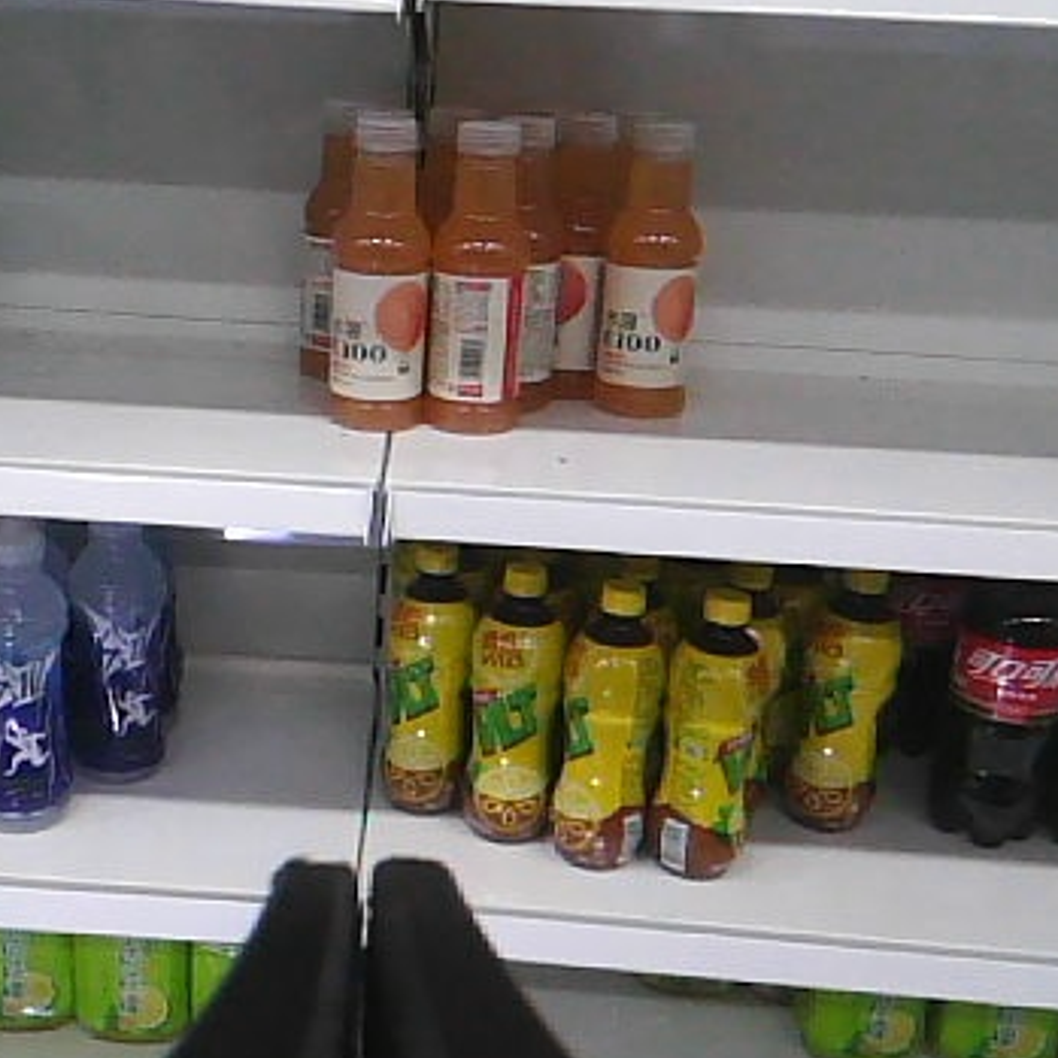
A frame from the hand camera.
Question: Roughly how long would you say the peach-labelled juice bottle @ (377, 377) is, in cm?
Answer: 19.8

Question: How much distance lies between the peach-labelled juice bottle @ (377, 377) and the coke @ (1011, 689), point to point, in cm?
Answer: 49.7

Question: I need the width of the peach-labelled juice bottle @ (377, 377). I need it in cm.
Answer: 5.8

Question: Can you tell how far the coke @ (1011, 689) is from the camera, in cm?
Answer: 105.7

